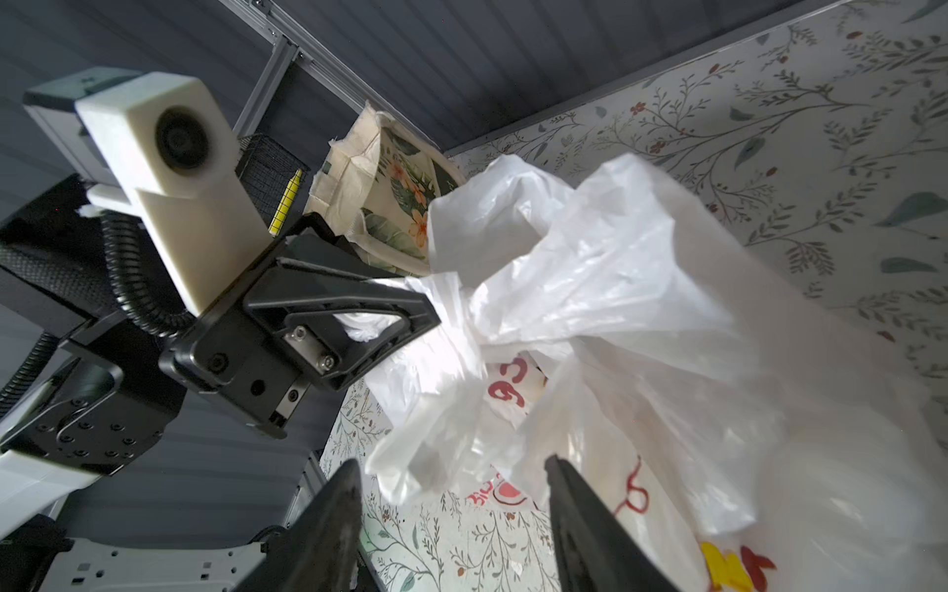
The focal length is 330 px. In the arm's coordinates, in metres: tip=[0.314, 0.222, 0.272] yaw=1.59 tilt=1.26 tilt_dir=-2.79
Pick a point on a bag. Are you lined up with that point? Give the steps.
Bag: at (821, 486)
Where the gripper would land, going straight down: (708, 522)
Error right in the image ≈ 0.069 m
Error up in the image ≈ 0.015 m
Image right, in the arm's axes = (cos(yaw), sin(yaw)) = (cos(1.59), sin(1.59)) = (-0.019, 1.000)
Image up, in the arm's axes = (-sin(yaw), cos(yaw)) = (-1.000, -0.019)
Move = error right · image right + error up · image up = 0.069 · (-0.019, 1.000) + 0.015 · (-1.000, -0.019) = (-0.016, 0.069) m
Target = tip + move = (0.314, 0.222) + (-0.016, 0.069) = (0.298, 0.291) m
Length of the move = √((-0.016)² + 0.069²) = 0.071 m
Lined up (within 0.02 m)? 0.071 ≥ 0.02, so no
